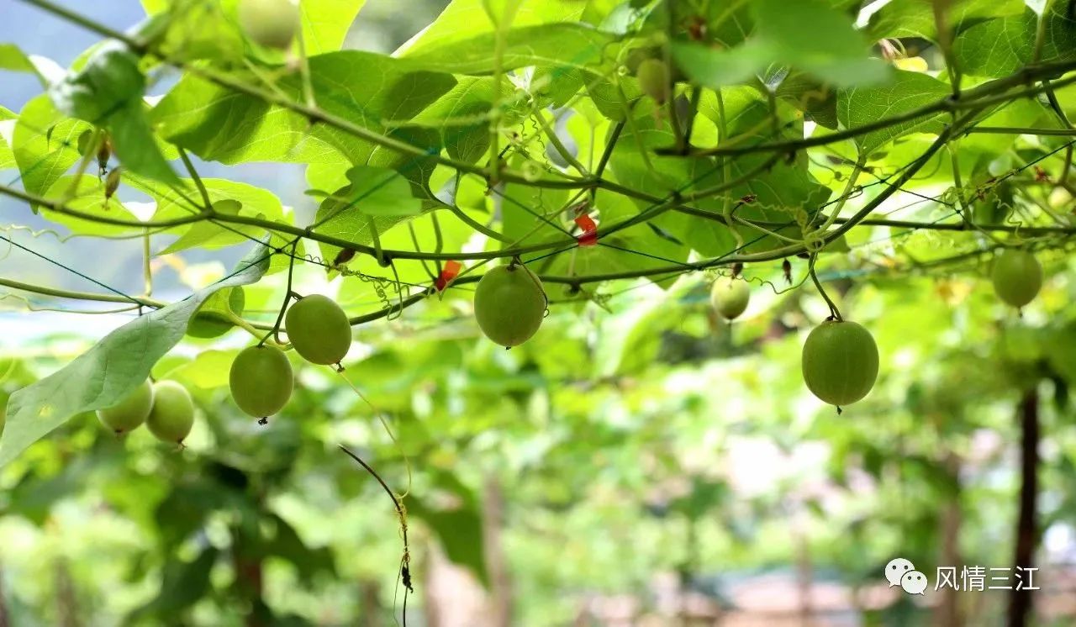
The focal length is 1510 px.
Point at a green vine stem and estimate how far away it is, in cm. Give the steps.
Position in the image: (822, 291)
Endpoints: (810, 256), (838, 322)
Size in the image = sqrt((838 - 810)^2 + (322 - 256)^2) = 72 px
Actual size: about 5.2 cm
Distance from the camera = focal length * actual size / size in the image = 1510 * 5.2 / 72 = 109.1 cm
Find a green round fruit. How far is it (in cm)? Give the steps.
Position in the image: (840, 361)
Endpoints: (838, 320), (841, 404)
Size in the image = sqrt((841 - 838)^2 + (404 - 320)^2) = 84 px
Actual size: about 5.9 cm
Distance from the camera = focal length * actual size / size in the image = 1510 * 5.9 / 84 = 106.1 cm
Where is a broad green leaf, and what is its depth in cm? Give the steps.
Position in the image: (288, 130)
Endpoints: (160, 133), (454, 83)
Size in the image = sqrt((454 - 160)^2 + (133 - 83)^2) = 298 px
Actual size: about 19.6 cm
Distance from the camera = focal length * actual size / size in the image = 1510 * 19.6 / 298 = 99.3 cm
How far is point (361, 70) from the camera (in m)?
0.965
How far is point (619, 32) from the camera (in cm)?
92.6
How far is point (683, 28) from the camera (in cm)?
91.4
